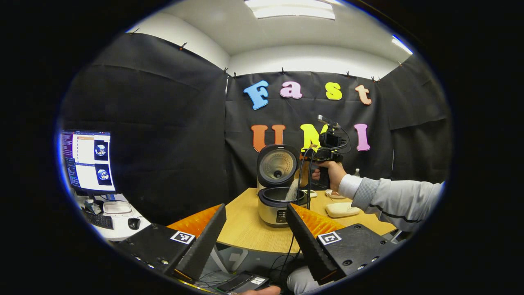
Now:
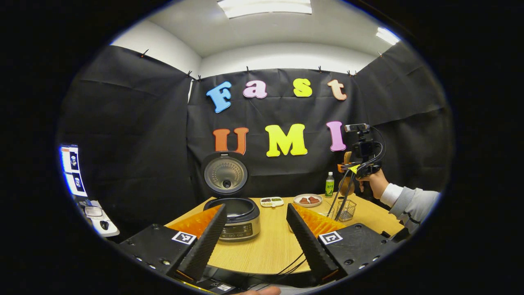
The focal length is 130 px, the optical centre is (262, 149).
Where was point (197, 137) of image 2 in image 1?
[235, 131]
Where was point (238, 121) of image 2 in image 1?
[275, 118]
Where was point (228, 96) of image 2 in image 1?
[265, 94]
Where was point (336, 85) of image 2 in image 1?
[362, 90]
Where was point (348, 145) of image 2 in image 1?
[371, 146]
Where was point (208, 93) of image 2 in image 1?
[245, 90]
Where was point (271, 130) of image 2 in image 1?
[305, 128]
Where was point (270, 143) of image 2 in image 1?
[305, 140]
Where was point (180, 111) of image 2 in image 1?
[219, 105]
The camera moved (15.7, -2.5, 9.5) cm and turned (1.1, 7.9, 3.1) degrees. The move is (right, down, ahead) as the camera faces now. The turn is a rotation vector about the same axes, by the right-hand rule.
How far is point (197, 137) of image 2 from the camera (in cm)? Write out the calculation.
Match in image 1: (235, 131)
Lens distortion: too large to triangulate
Depth ~ 106.1 cm
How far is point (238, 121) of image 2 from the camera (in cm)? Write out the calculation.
Match in image 1: (275, 118)
Lens distortion: too large to triangulate
Depth ~ 109.4 cm
